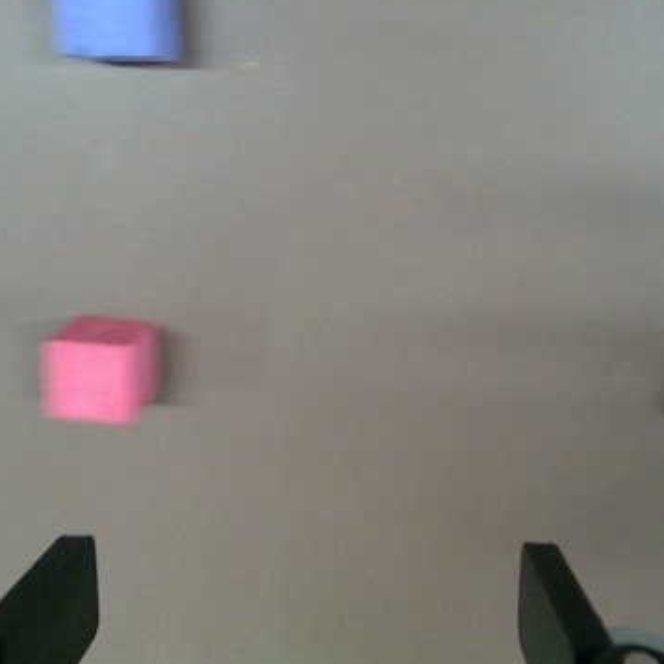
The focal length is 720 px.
[request] Between the purple-blue cube at (x=115, y=0) and the image centre, which has the larger pixel x-coordinate, the centre or the object?
A: the object
B: the centre
[reply] B
[request] Suppose the image is a map with north at the top. Is the pinkish-red cube at (x=99, y=358) north of the purple-blue cube at (x=115, y=0)?
A: no
B: yes
[reply] A
[request] Would someone who claims the purple-blue cube at (x=115, y=0) lies left of the image centre be mistaken?
A: yes
B: no
[reply] B
[request] Cropping away the upper part of the picture bit by bit, which of the pinkish-red cube at (x=99, y=358) or the purple-blue cube at (x=115, y=0) is the last to remain?
A: the pinkish-red cube
B: the purple-blue cube
[reply] A
